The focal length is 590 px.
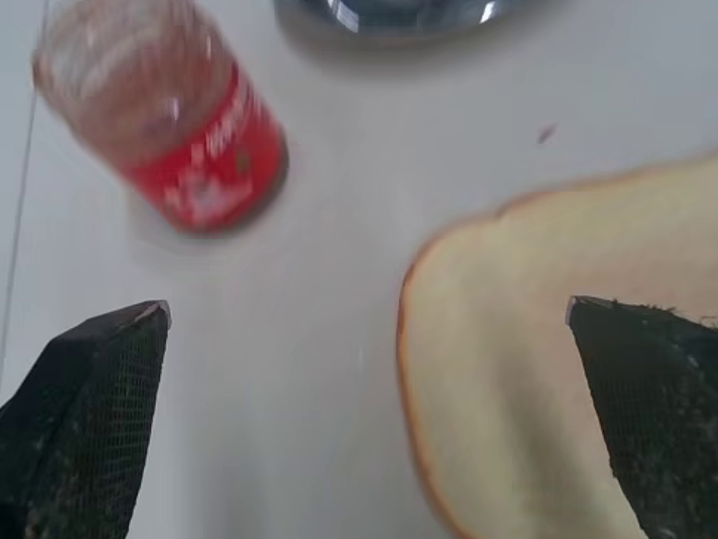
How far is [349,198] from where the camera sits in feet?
0.703

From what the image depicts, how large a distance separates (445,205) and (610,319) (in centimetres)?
11.4

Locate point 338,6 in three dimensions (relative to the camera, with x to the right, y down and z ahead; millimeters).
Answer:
(-9, -112, 248)

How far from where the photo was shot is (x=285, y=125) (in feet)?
0.784

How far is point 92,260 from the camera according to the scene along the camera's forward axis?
9.30 inches

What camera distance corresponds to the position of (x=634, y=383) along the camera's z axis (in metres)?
0.084

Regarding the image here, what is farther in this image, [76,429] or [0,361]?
[0,361]

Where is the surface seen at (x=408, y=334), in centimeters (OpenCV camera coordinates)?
(1.4, 1.9, 16.8)

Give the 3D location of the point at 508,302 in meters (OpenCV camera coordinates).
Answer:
(0.041, 0.009, 0.167)

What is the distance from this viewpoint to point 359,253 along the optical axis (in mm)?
203

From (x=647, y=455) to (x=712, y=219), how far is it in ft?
0.354

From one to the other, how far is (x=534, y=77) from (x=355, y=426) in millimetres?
139

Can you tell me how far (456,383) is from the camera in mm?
160

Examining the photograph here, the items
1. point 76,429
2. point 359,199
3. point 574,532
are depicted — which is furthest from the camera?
point 359,199

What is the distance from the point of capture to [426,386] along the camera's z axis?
161 millimetres

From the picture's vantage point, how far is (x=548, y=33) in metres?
0.223

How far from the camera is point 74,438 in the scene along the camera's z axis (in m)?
0.063

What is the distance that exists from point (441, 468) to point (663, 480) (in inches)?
3.31

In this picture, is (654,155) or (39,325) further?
(39,325)

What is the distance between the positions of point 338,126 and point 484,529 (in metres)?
0.152

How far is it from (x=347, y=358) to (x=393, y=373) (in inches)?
0.62

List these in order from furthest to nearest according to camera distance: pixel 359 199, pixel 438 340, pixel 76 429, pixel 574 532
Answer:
pixel 359 199 → pixel 438 340 → pixel 574 532 → pixel 76 429

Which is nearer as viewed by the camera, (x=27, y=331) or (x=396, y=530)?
(x=396, y=530)
